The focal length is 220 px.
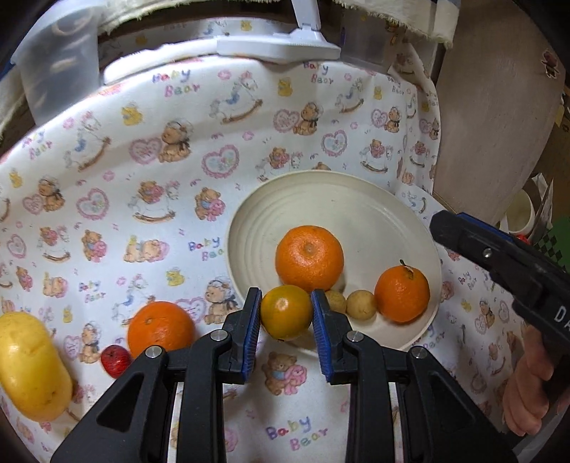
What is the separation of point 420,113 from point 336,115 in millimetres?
184

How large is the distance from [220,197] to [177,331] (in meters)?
0.14

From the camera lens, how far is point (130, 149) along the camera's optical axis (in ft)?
0.44

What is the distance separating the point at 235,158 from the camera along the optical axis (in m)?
0.19

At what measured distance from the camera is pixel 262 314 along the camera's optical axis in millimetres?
107

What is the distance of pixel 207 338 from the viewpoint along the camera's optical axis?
7.6cm

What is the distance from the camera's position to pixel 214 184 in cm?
20.0

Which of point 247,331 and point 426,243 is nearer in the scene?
point 247,331

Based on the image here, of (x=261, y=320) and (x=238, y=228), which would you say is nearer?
(x=261, y=320)

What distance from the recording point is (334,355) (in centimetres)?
7.1

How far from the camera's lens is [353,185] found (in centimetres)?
23.4

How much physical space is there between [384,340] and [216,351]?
0.12 metres

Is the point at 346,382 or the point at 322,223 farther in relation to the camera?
the point at 322,223

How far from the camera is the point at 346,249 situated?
7.66 inches

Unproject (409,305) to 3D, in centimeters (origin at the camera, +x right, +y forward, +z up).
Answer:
(8.9, 13.2, -4.8)

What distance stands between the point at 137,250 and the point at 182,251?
48 millimetres

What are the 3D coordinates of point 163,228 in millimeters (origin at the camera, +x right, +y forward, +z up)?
(-116, 189, 9)
